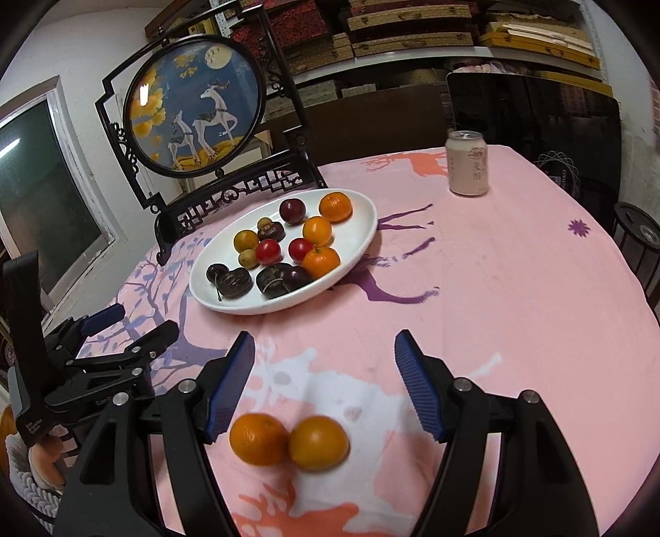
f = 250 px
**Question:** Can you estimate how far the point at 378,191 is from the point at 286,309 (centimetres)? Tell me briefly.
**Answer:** Between the point at 286,309 and the point at 378,191, the distance is 26.2 centimetres.

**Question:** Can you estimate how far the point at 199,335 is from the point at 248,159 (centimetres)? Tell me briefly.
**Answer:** Between the point at 248,159 and the point at 199,335, the distance is 115.5 centimetres.

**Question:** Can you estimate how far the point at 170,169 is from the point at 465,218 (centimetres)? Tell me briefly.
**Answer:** Between the point at 465,218 and the point at 170,169, the distance is 53.7 centimetres.

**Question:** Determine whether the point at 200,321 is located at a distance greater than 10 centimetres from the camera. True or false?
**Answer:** True

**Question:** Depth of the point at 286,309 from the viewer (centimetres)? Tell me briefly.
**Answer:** In this image, the depth of the point at 286,309 is roughly 25.5 centimetres.

